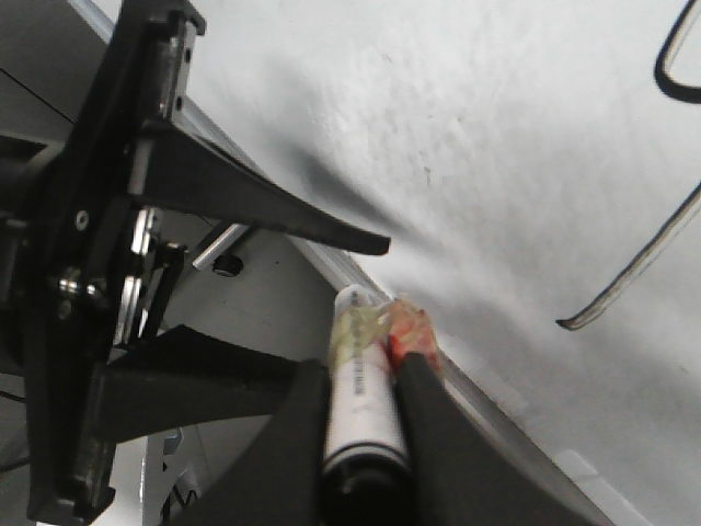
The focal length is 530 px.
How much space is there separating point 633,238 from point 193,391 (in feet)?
0.440

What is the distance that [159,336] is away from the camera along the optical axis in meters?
0.181

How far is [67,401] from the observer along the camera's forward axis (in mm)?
147

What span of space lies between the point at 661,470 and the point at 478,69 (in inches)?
5.69

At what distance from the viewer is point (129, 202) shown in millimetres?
159

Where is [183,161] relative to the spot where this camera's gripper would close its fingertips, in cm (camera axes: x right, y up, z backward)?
(-4.9, 5.7, -3.4)

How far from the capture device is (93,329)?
162 millimetres

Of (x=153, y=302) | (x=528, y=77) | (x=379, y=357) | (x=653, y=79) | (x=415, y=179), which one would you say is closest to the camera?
(x=379, y=357)

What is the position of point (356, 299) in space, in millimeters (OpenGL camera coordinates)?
(0, -14, -156)

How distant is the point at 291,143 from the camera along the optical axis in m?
0.275

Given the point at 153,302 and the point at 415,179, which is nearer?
the point at 153,302

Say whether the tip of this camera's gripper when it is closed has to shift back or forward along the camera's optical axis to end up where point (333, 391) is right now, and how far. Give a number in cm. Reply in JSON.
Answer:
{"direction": "back", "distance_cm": 2.0}

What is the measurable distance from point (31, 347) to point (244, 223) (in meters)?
0.064

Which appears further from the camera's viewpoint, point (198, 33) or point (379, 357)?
point (198, 33)

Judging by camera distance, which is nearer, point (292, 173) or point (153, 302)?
point (153, 302)

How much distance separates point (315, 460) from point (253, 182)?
0.096 m

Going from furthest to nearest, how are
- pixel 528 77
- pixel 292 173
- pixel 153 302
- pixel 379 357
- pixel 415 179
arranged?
1. pixel 292 173
2. pixel 415 179
3. pixel 153 302
4. pixel 528 77
5. pixel 379 357

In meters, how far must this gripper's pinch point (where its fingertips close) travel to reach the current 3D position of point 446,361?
0.125

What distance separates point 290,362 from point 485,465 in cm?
11.5

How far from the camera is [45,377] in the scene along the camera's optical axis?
0.462 ft

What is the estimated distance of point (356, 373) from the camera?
0.337ft

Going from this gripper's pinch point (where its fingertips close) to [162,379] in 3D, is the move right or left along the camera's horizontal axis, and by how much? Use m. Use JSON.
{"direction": "left", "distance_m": 0.054}

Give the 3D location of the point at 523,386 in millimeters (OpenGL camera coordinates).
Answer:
(65, -52, -208)

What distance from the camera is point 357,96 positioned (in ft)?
0.742

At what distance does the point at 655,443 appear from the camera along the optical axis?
17.4 centimetres

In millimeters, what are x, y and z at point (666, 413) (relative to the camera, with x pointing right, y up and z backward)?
(97, -50, -168)

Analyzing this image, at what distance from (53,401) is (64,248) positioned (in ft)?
0.133
